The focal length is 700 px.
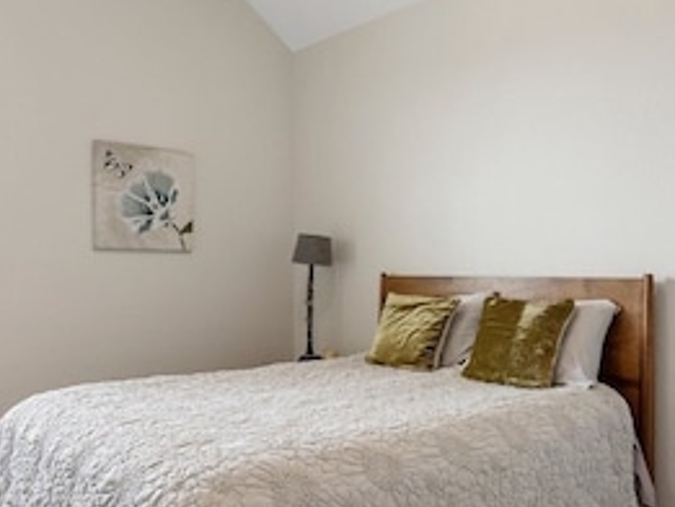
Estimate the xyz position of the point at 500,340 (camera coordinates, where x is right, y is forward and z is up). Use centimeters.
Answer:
(66, 280, -36)

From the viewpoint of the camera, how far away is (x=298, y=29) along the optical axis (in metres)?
4.39

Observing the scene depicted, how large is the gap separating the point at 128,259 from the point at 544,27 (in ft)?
7.87

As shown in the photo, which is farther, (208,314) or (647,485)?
(208,314)

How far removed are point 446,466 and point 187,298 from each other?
244 cm

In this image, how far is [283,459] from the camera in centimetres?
168

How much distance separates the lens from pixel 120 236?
3747 mm

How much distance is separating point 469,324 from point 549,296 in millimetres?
378

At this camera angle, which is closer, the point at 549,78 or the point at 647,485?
the point at 647,485

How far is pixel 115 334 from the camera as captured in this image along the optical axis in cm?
373

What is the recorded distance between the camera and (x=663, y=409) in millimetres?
2690

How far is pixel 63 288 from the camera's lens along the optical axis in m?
3.56

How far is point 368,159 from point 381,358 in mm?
1309

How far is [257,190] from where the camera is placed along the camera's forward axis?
14.4ft

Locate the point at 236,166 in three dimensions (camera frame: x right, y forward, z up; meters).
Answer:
(-0.61, 4.28, 0.52)

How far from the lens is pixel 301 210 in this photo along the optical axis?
4510 millimetres

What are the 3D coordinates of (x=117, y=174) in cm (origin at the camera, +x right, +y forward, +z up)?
(-116, 374, 41)

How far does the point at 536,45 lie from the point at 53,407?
251 centimetres

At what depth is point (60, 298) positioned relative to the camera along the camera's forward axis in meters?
3.54

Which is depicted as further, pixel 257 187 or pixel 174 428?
pixel 257 187

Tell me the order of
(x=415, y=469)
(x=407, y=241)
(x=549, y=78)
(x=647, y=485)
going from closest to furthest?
(x=415, y=469)
(x=647, y=485)
(x=549, y=78)
(x=407, y=241)

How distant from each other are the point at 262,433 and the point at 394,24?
272 centimetres

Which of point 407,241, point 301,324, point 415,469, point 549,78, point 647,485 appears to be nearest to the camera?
point 415,469
